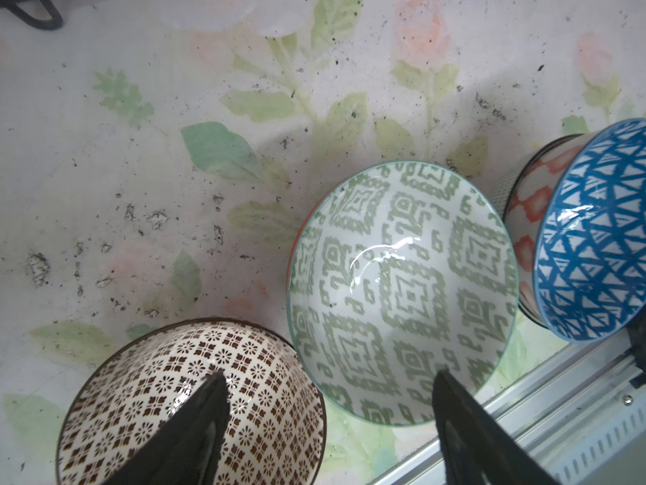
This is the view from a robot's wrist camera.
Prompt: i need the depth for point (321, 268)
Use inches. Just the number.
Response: 6.3

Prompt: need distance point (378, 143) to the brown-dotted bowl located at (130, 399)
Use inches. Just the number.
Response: 8.2

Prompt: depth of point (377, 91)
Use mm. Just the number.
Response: 188

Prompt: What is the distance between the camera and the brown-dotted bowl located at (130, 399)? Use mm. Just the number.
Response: 152

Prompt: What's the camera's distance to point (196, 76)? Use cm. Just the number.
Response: 16.8

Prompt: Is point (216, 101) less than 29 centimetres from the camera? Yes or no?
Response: Yes.

